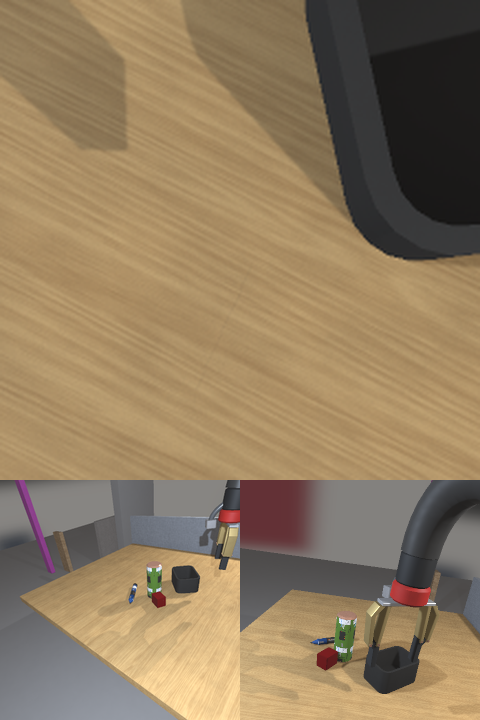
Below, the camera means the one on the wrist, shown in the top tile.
The spot at 344,54 sits 17.8cm from the camera.
The spot at 390,410 sits 23.3cm from the camera.
The spot at 132,267 sits 23.8cm from the camera.
The spot at 111,362 sits 23.7cm from the camera.
The spot at 300,241 sits 23.6cm from the camera.
